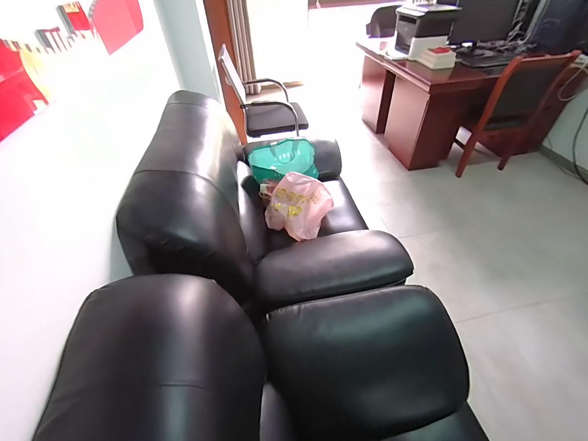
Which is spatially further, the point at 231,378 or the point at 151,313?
the point at 231,378

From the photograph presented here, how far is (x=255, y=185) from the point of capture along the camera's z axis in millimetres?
1467

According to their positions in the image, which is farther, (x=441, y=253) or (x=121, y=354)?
(x=441, y=253)

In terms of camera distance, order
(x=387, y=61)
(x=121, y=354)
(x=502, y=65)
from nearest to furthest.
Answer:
(x=121, y=354), (x=502, y=65), (x=387, y=61)

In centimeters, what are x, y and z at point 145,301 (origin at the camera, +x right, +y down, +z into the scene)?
(-29.4, 16.2, 54.4)

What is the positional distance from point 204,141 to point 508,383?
1.746 metres

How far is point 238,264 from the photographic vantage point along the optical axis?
920 mm

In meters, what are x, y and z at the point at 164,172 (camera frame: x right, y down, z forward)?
(-0.395, -0.146, 0.834)

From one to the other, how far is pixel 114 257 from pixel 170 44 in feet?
5.442

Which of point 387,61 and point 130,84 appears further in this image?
point 387,61

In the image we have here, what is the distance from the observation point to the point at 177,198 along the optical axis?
812 mm

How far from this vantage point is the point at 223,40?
234.9 centimetres

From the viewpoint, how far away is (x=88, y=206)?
2.208ft

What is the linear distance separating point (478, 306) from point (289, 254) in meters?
1.216

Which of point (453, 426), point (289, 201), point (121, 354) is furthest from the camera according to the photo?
point (289, 201)

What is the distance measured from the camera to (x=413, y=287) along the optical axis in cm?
93.6

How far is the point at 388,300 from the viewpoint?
90.5cm

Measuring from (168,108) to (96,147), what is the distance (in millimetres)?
421

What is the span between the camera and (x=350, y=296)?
0.910m

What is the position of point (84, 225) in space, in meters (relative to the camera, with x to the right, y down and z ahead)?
(-0.457, 0.012, 0.599)

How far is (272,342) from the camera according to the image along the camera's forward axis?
2.721ft

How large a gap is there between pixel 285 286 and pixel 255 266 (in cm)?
20.8

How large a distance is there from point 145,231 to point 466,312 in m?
1.727
